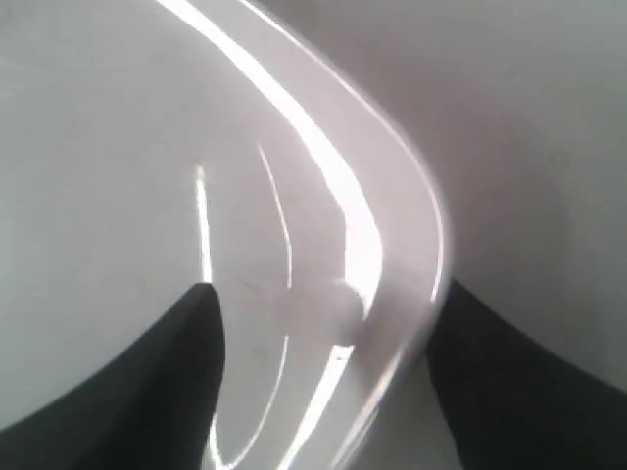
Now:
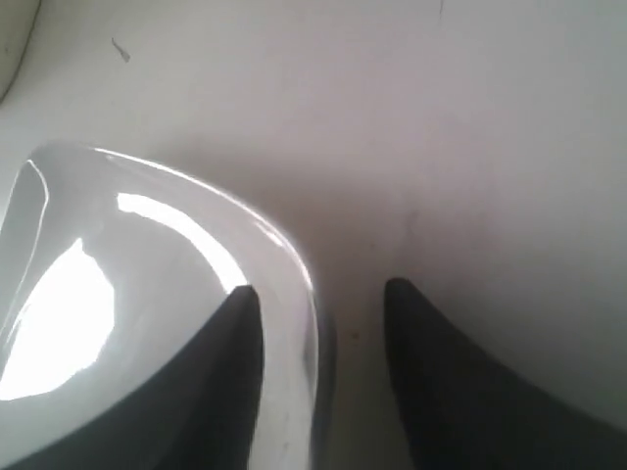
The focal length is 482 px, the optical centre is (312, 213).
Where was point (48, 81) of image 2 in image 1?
out of view
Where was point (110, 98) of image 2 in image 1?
out of view
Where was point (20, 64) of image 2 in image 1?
out of view
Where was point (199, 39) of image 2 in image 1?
out of view
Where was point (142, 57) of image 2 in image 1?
out of view
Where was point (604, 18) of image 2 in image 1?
out of view
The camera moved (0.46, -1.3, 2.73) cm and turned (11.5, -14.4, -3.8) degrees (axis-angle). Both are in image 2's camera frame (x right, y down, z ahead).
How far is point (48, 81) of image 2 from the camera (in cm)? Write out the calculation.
Same point in image 1: out of view, so can't triangulate
Depth by eye ≈ 32.7 cm
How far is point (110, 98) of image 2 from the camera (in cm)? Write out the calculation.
Same point in image 1: out of view, so can't triangulate
Depth by eye ≈ 26.6 cm
